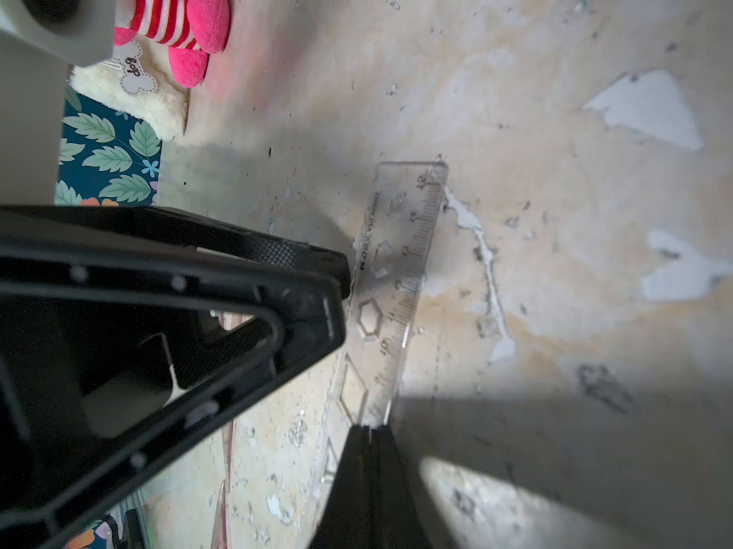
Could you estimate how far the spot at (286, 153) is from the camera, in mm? 150 mm
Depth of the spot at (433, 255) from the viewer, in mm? 81 mm
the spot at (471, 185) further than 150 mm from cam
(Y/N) N
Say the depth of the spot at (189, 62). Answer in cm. 30.0 cm
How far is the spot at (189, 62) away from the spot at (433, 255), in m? 0.349 m
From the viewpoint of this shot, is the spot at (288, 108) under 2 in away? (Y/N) N
